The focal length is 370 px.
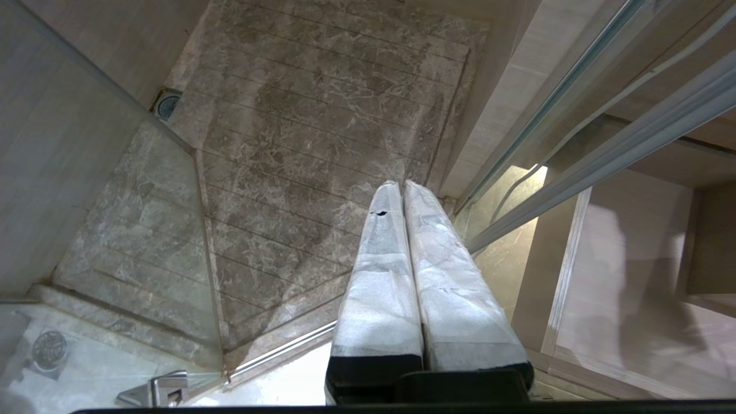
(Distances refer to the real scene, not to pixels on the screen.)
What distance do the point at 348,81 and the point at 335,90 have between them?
43 mm

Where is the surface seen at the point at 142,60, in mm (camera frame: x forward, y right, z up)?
(899, -555, 371)

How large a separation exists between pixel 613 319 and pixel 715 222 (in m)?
0.216

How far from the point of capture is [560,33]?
32.8 centimetres

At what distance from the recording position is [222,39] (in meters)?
1.024

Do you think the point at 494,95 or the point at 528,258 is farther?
the point at 528,258

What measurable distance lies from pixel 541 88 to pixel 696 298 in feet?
1.513

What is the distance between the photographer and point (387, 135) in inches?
36.89

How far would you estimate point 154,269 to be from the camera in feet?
2.549

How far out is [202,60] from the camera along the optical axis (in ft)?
3.290

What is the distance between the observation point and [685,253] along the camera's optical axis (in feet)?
1.971

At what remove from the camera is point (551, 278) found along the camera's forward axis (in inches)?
19.98

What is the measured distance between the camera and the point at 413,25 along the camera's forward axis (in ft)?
3.405

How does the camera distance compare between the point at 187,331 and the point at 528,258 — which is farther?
the point at 187,331

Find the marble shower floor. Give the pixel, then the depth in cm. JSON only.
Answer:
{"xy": [322, 115], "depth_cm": 95.3}

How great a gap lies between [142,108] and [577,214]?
0.732 m

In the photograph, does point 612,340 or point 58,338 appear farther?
point 58,338

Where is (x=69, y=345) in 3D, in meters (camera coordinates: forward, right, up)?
(0.803, -0.657, -0.292)
